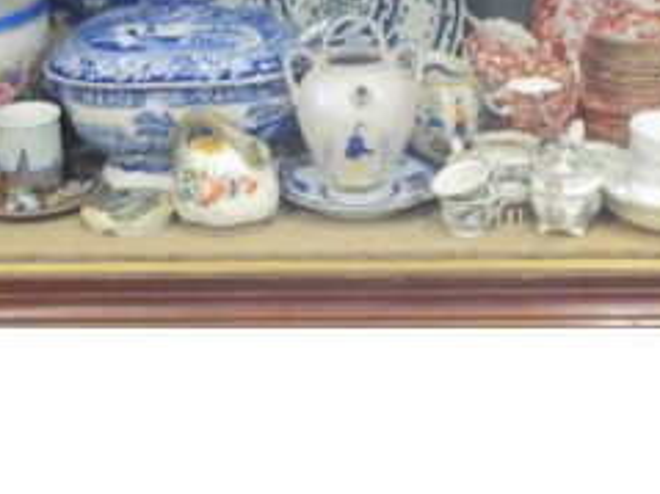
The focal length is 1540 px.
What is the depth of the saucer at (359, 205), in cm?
139.5
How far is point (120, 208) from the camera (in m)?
1.38
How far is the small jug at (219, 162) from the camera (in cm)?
136.6
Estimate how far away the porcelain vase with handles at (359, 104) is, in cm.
138.7
